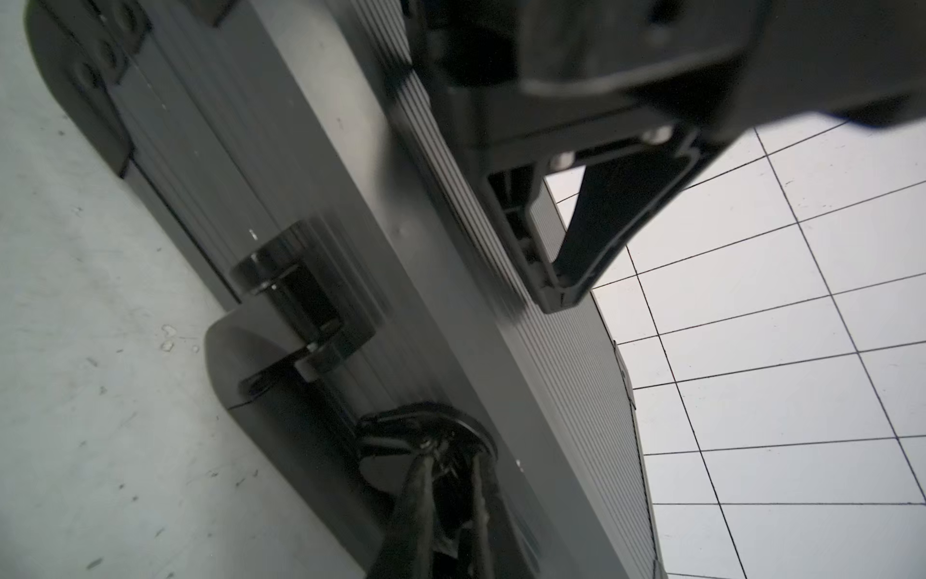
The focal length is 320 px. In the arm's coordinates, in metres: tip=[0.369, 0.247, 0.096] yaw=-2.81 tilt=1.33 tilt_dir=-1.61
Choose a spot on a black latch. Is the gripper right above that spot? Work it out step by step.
Black latch: at (425, 425)
Spot straight below the gripper: (452, 472)
Offset right in the picture: about -0.010 m
Offset up in the picture: about 0.010 m
Picture right, in the arm's axes = (cos(yaw), sin(yaw)) = (cos(-2.81), sin(-2.81)) = (-0.946, -0.326)
Picture up, in the arm's axes = (-sin(yaw), cos(yaw)) = (0.326, -0.946)
Move = offset right * picture right + offset up * picture up = -0.010 * (-0.946, -0.326) + 0.010 * (0.326, -0.946) = (0.013, -0.006) m
Goal = tip + move = (0.369, 0.247) + (0.013, -0.006) = (0.382, 0.241) m
Distance to move = sqrt(0.013^2 + (-0.006)^2) = 0.014 m
Lined up (within 0.02 m)? 0.014 < 0.02, so yes
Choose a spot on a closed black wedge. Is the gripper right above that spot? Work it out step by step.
Closed black wedge: at (565, 298)
Spot straight below the gripper: (452, 472)
Offset right in the picture: about 0.013 m
Offset up in the picture: about 0.050 m
Picture right, in the arm's axes = (cos(yaw), sin(yaw)) = (cos(-2.81), sin(-2.81)) = (-0.946, -0.326)
Picture up, in the arm's axes = (-sin(yaw), cos(yaw)) = (0.326, -0.946)
Move = offset right * picture right + offset up * picture up = 0.013 * (-0.946, -0.326) + 0.050 * (0.326, -0.946) = (0.004, -0.052) m
Goal = tip + move = (0.369, 0.247) + (0.004, -0.052) = (0.373, 0.195) m
Distance to move = sqrt(0.004^2 + (-0.052)^2) = 0.052 m
Lined up (within 0.02 m)? 0.052 >= 0.02, so no
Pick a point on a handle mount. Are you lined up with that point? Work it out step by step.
Handle mount: at (301, 296)
Spot straight below the gripper: (452, 472)
Offset right in the picture: about -0.056 m
Offset up in the picture: about 0.029 m
Picture right, in the arm's axes = (cos(yaw), sin(yaw)) = (cos(-2.81), sin(-2.81)) = (-0.946, -0.326)
Picture up, in the arm's axes = (-sin(yaw), cos(yaw)) = (0.326, -0.946)
Move = offset right * picture right + offset up * picture up = -0.056 * (-0.946, -0.326) + 0.029 * (0.326, -0.946) = (0.062, -0.009) m
Goal = tip + move = (0.369, 0.247) + (0.062, -0.009) = (0.431, 0.238) m
Distance to move = sqrt(0.062^2 + (-0.009)^2) = 0.063 m
Lined up (within 0.02 m)? 0.063 >= 0.02, so no
